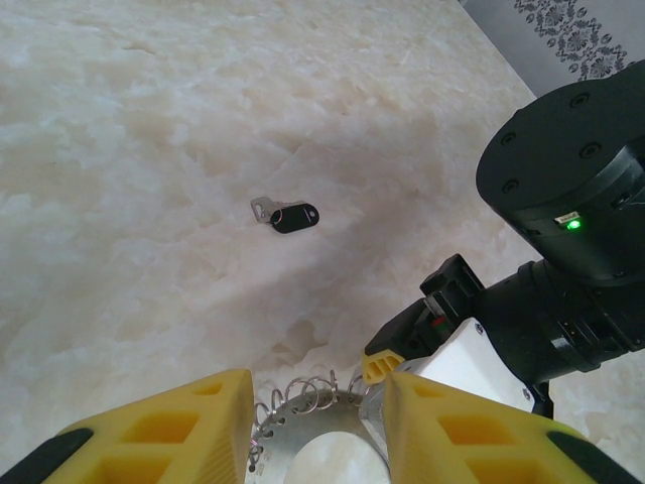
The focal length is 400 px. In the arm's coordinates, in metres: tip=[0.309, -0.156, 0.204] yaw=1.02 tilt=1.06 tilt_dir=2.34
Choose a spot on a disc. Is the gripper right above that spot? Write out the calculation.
Disc: at (287, 435)
Going straight down, the gripper lands at: (196, 448)
Gap right in the image ≈ 0.059 m
Gap up in the image ≈ 0.011 m
Image right, in the arm's axes = (cos(yaw), sin(yaw)) = (cos(1.02), sin(1.02)) = (0.523, 0.852)
Image up, in the arm's axes = (-sin(yaw), cos(yaw)) = (-0.852, 0.523)
Move = gap right × image right + gap up × image up = 0.059 × (0.523, 0.852) + 0.011 × (-0.852, 0.523) = (0.021, 0.056) m
New position = tip + move = (0.309, -0.156) + (0.021, 0.056) = (0.330, -0.100) m
Distance to move = √(0.021² + 0.056²) = 0.060 m
Lined up (within 0.02 m)? 0.060 ≥ 0.02, so no
